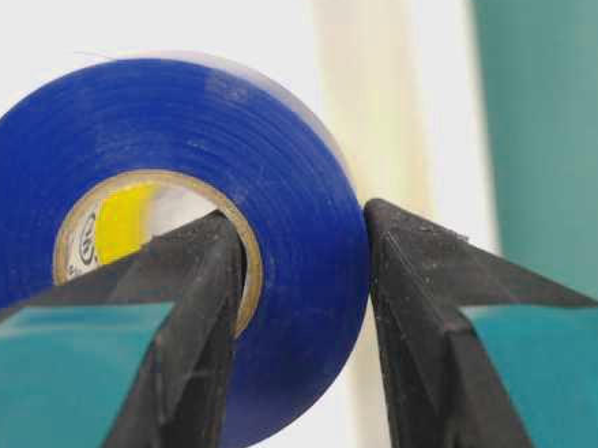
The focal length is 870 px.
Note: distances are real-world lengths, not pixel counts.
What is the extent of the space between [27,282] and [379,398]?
0.125 meters

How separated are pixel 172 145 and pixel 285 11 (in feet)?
0.364

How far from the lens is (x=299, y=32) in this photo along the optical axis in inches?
9.27

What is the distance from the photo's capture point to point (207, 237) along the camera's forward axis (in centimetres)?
13.6

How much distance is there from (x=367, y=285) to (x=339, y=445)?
0.112 metres

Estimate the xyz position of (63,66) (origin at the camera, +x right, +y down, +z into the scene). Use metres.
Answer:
(-0.068, -0.045, 0.246)

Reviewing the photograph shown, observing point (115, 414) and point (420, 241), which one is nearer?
point (115, 414)

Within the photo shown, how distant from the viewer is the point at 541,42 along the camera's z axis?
0.228 metres

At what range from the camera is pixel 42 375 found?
82 millimetres

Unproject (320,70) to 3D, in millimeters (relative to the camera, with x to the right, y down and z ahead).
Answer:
(6, -42, 235)

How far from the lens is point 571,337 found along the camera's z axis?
3.47 inches

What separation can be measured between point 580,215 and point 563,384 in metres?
0.160

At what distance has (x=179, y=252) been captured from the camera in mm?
129

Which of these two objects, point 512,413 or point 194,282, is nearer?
point 512,413

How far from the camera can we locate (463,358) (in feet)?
0.301

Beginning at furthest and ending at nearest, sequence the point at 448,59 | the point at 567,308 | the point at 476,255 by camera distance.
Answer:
1. the point at 448,59
2. the point at 476,255
3. the point at 567,308

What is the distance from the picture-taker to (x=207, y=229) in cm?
14.0

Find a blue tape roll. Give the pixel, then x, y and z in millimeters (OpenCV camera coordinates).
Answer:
(305, 226), at (1, 0, 140)
